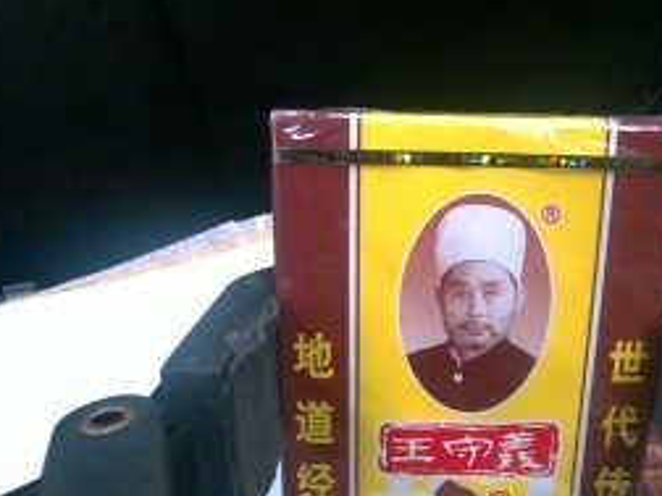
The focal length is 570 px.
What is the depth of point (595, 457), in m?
0.092
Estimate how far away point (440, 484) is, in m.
0.093
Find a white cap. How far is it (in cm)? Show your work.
Pixel: (479, 232)
Opposite edges: (436, 239), (523, 245)
Span in the image = √((523 − 436)² + (245 − 239)²) = 87 px
True span ≈ 1.3 cm
Distance = focal length × true span / span in the image = 570 × 1.3 / 87 = 8.5 cm
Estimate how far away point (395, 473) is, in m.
0.093
